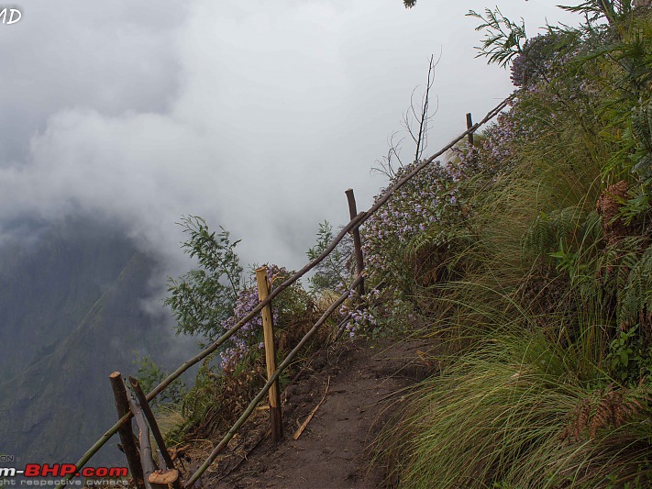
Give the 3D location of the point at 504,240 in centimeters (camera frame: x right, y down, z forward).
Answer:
(120, -2, 343)

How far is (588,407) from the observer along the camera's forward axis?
1859mm

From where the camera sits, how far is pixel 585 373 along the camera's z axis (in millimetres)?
2345

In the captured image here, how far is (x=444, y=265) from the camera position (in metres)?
3.96

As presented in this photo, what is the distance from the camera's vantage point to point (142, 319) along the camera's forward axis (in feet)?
235

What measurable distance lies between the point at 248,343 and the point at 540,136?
10.9 ft

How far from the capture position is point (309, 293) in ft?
19.4

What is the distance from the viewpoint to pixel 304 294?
5651 millimetres

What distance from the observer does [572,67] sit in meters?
2.16

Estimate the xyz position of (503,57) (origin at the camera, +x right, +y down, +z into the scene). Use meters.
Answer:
(1.18, -1.24, 3.37)

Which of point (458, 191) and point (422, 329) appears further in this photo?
point (458, 191)

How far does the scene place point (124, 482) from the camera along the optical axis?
4.17 meters

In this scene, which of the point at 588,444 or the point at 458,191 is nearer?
the point at 588,444

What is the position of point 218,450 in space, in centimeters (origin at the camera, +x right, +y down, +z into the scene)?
(-66, 127, 313)

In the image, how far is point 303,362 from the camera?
4.72m

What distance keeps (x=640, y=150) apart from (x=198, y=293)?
5.52 meters

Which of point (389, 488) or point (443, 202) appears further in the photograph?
point (443, 202)

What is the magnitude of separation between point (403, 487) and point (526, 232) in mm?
1589

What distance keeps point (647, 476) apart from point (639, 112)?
1252mm

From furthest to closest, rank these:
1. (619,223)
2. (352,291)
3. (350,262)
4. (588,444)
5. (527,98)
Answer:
(350,262), (352,291), (527,98), (619,223), (588,444)

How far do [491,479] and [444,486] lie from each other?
0.68ft

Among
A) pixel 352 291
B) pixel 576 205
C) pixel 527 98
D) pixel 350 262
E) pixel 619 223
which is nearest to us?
pixel 619 223

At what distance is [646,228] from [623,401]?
0.94 meters
